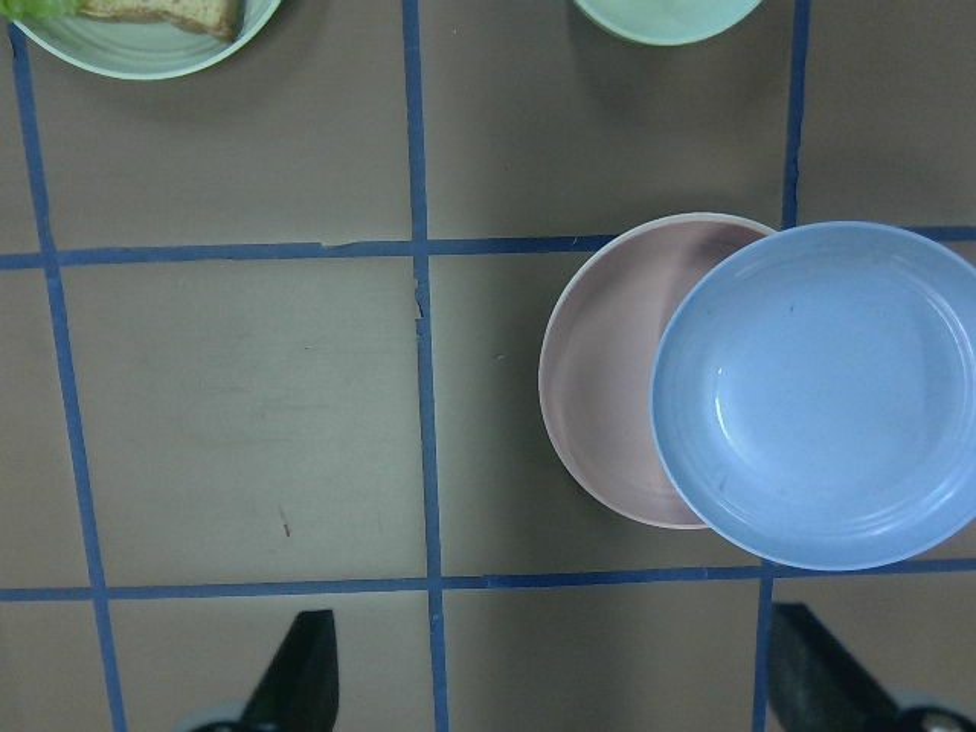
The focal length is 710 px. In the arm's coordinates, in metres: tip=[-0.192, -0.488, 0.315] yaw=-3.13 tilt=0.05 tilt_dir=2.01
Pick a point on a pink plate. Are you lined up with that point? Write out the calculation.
Pink plate: at (615, 308)
Spot straight below the gripper: (503, 376)
Error right in the image ~ 0.075 m
Error up in the image ~ 0.046 m
Image right, in the arm's axes = (cos(yaw), sin(yaw)) = (cos(-3.13), sin(-3.13)) = (-1.000, -0.012)
Image up, in the arm's axes = (-sin(yaw), cos(yaw)) = (0.012, -1.000)
Move = error right * image right + error up * image up = 0.075 * (-1.000, -0.012) + 0.046 * (0.012, -1.000) = (-0.074, -0.047) m
Goal = tip + move = (-0.192, -0.488) + (-0.074, -0.047) = (-0.266, -0.535) m
Length of the move = sqrt((-0.074)**2 + (-0.047)**2) = 0.088 m
Lined up (within 0.02 m)? 0.088 >= 0.02, so no
